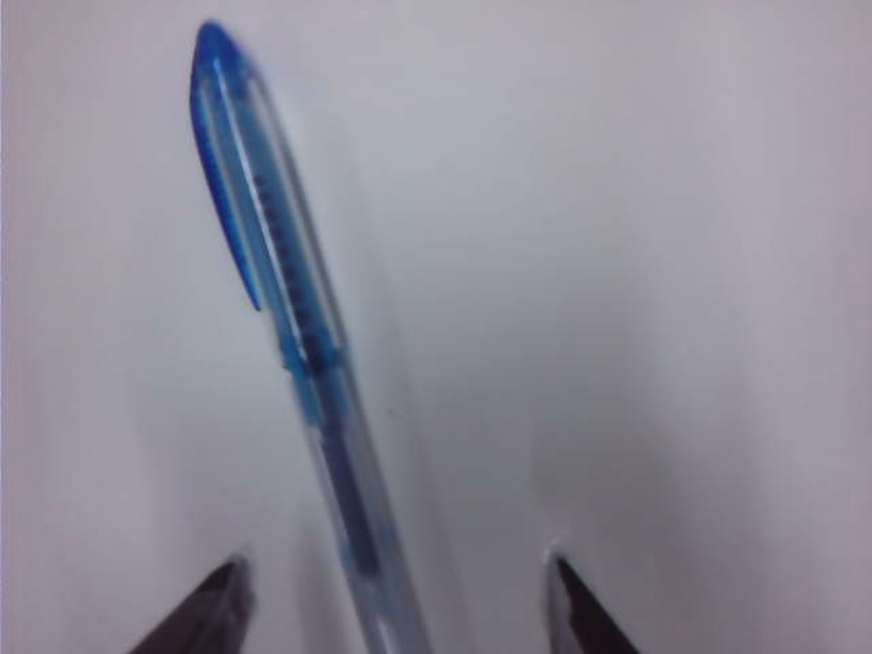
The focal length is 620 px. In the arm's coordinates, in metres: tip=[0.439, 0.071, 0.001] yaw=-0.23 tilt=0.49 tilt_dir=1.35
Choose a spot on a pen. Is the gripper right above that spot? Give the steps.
Pen: at (278, 286)
Spot straight below the gripper: (406, 482)
Offset right in the image ≈ -0.026 m
Offset up in the image ≈ 0.042 m
Image right, in the arm's axes = (cos(yaw), sin(yaw)) = (cos(-0.23), sin(-0.23)) = (0.974, -0.228)
Image up, in the arm's axes = (-sin(yaw), cos(yaw)) = (0.228, 0.974)
Move = offset right × image right + offset up × image up = -0.026 × (0.974, -0.228) + 0.042 × (0.228, 0.974) = (-0.016, 0.047) m
New position = tip + move = (0.439, 0.071) + (-0.016, 0.047) = (0.423, 0.118) m
Length of the move = √((-0.016)² + 0.047²) = 0.050 m
Lined up (within 0.02 m)? 0.050 ≥ 0.02, so no
